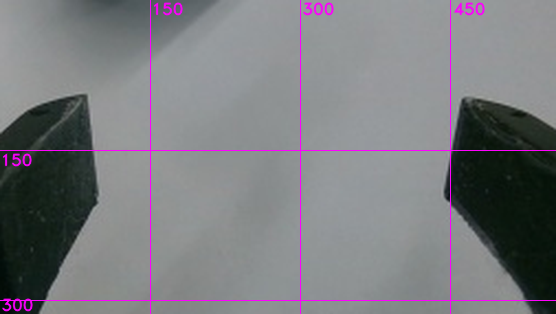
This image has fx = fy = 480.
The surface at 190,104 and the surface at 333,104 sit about 6.1 centimetres from each other.
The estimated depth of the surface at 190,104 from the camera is 20.0 centimetres.
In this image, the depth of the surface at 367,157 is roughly 19.9 centimetres.
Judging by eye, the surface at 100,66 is 20.2 centimetres from the camera.
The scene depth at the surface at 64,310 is 16.7 centimetres.
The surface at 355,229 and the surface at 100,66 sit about 12.7 centimetres from each other.
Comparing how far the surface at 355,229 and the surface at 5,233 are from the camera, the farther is the surface at 355,229.
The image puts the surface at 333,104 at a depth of 20.6 centimetres.
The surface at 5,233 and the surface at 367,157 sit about 15.2 centimetres from each other.
